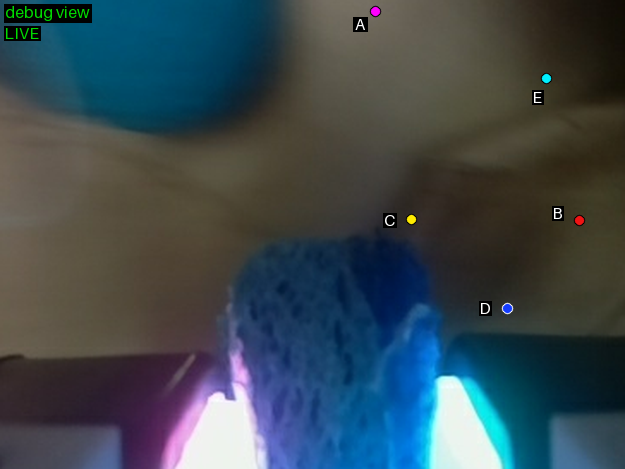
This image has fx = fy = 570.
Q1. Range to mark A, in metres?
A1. 0.103 meters

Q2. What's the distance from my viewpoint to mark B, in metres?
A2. 0.115 meters

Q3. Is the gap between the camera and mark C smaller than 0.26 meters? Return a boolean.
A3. true

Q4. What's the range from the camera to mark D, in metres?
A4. 0.121 meters

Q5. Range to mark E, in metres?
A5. 0.108 meters

